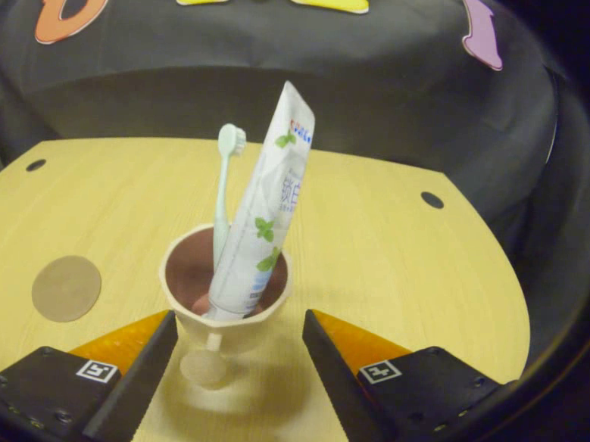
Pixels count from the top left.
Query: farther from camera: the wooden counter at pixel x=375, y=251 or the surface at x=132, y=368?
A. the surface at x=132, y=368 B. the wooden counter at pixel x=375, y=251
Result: B. the wooden counter at pixel x=375, y=251
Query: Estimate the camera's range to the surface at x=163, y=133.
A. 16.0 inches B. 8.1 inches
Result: A. 16.0 inches
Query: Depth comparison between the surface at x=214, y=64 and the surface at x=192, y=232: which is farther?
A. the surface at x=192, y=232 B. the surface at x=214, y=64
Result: B. the surface at x=214, y=64
